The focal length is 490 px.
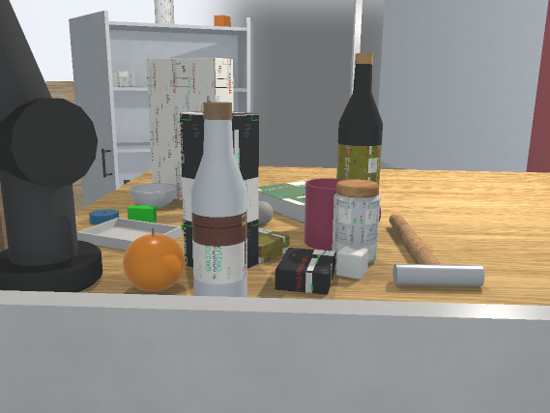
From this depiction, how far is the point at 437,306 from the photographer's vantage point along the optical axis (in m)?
0.307

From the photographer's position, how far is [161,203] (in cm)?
99.3

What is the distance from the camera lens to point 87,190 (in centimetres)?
222.8

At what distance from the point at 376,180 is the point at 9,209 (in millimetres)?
558

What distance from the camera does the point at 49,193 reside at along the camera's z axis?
58.5 centimetres

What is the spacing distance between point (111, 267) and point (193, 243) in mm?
207

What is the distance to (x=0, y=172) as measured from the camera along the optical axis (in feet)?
1.916

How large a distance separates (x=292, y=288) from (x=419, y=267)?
166 mm

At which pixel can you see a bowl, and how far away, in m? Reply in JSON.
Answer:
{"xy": [154, 197], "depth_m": 0.975}

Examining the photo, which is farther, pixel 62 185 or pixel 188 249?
pixel 188 249

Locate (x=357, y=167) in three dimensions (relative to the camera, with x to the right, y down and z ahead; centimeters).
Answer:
(14.0, -6.6, 83.5)

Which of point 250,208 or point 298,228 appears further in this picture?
point 298,228

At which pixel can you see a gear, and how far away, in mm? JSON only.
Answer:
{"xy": [102, 216], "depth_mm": 885}

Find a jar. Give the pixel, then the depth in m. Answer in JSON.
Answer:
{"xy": [356, 216], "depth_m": 0.678}

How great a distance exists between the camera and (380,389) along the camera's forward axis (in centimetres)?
30.7

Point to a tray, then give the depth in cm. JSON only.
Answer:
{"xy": [125, 231], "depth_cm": 84.1}

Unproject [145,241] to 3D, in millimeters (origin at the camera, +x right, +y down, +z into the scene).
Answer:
(-154, 41, 592)

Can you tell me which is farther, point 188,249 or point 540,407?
point 188,249

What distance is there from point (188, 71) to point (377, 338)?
811 mm

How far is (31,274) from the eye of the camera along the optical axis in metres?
0.574

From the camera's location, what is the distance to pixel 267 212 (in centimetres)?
87.9
